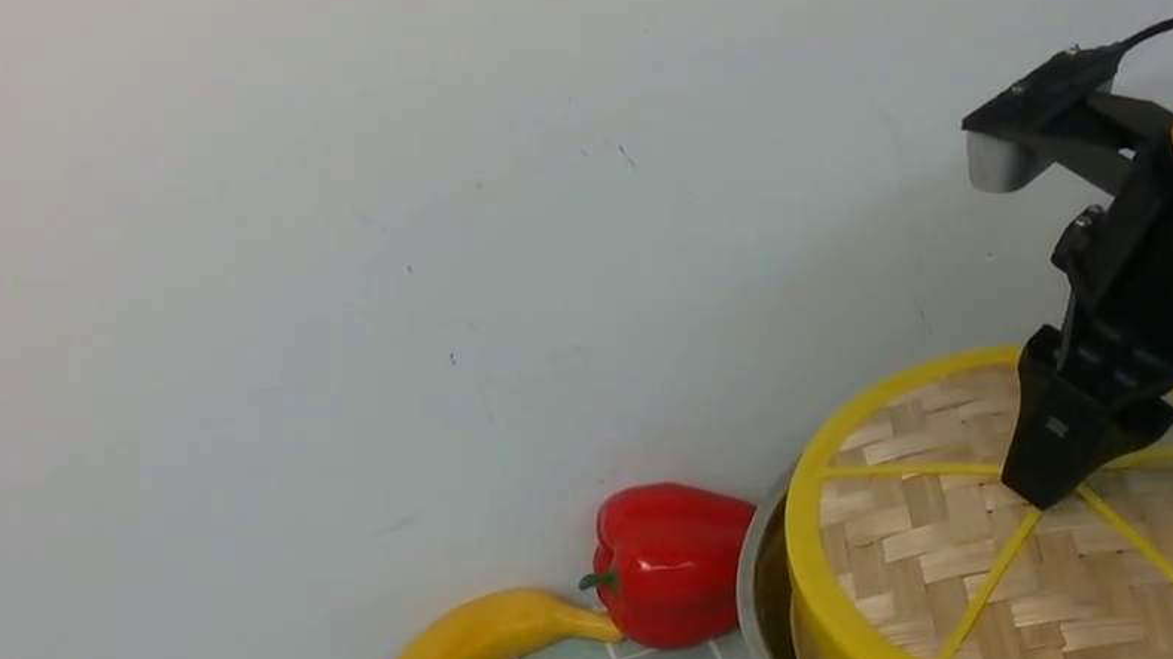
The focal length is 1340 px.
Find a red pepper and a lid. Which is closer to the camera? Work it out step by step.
Red pepper: pixel (673, 524), depth: about 62.3 cm
Lid: pixel (1090, 635), depth: about 49.1 cm
Compare the depths: 49.1 < 62.3
Closer: lid
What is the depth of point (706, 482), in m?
0.685
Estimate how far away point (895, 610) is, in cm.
51.0
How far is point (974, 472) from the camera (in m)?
0.545
